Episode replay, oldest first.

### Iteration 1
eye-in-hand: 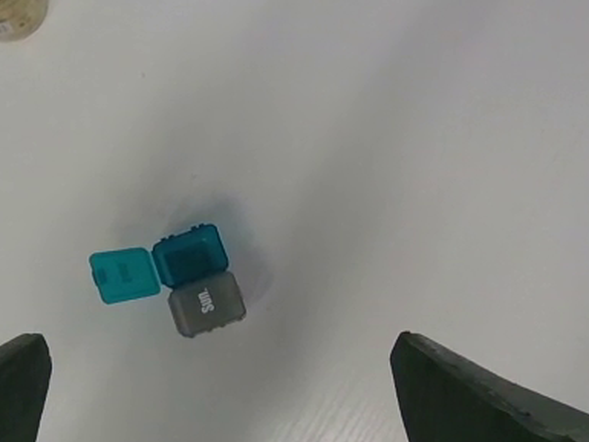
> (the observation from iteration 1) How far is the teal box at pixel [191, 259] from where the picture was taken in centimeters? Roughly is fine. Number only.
33

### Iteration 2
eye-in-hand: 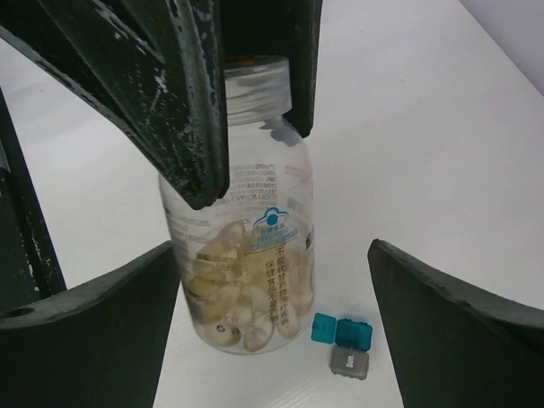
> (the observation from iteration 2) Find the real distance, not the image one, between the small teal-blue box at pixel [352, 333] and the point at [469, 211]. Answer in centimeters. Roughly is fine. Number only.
23
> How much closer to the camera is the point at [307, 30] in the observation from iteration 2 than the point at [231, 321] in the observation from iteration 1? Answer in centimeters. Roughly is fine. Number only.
22
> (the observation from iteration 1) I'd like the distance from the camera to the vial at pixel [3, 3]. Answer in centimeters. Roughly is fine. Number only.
34
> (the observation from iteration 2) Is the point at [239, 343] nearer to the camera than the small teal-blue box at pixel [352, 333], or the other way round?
point at [239, 343]
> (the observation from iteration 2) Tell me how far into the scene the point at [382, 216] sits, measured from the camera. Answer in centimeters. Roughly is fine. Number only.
45
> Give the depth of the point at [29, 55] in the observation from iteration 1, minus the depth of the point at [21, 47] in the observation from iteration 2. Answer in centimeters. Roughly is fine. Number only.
30
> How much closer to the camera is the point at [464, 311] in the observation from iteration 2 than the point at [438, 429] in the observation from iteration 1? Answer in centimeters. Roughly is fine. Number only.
5
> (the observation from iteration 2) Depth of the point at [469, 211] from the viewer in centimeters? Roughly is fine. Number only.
45
